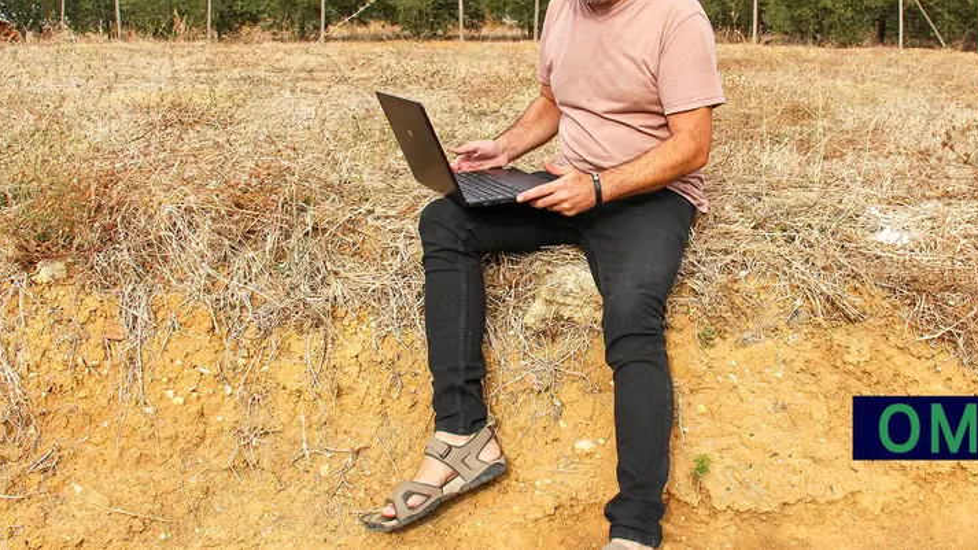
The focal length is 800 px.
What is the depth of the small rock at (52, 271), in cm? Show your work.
Edges: (33, 273), (68, 270)
Real size ≈ 12.1 cm
Apparent size = sqrt((68 - 33)^2 + (273 - 270)^2) = 35 px
Depth = focal length * real size / apparent size = 800 * 12.1 / 35 = 276.6 cm
